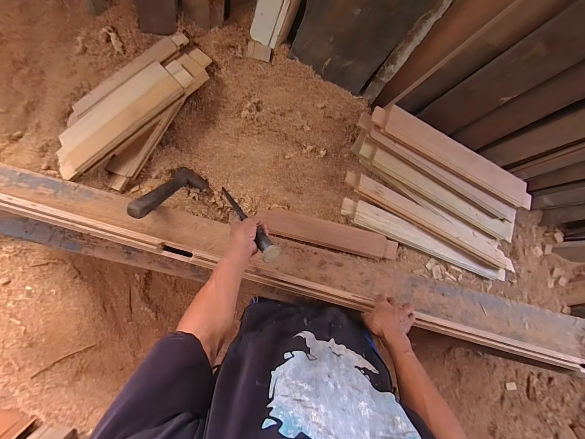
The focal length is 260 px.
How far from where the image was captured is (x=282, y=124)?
3.069ft

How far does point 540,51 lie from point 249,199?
0.90m

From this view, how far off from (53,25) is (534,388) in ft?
8.75

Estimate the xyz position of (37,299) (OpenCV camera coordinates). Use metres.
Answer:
(-1.211, 0.380, 1.259)

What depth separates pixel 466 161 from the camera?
947 mm

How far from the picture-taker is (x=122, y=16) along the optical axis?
0.93 metres

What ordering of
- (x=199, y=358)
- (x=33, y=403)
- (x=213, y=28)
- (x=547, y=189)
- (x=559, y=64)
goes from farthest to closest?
(x=33, y=403), (x=547, y=189), (x=213, y=28), (x=559, y=64), (x=199, y=358)

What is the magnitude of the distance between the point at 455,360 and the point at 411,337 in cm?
22.8

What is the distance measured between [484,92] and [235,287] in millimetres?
916

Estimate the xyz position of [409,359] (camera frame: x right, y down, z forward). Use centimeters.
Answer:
(22.6, 27.0, 51.1)

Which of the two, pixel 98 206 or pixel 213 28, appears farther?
pixel 213 28

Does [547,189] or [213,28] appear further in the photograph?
[547,189]

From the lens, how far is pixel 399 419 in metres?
0.29

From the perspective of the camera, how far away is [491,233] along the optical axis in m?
1.02

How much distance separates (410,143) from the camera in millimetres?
909

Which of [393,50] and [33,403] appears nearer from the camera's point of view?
[393,50]

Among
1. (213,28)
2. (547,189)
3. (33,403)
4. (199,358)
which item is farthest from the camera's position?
(33,403)

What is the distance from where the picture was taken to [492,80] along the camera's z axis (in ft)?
2.53

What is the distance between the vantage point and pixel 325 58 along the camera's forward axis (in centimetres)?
87.8

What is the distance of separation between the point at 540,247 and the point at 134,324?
199.8 cm

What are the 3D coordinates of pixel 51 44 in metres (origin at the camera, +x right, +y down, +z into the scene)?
(-0.923, -0.670, 1.016)

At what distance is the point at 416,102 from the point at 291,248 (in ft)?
2.15

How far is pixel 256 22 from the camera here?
2.953 ft
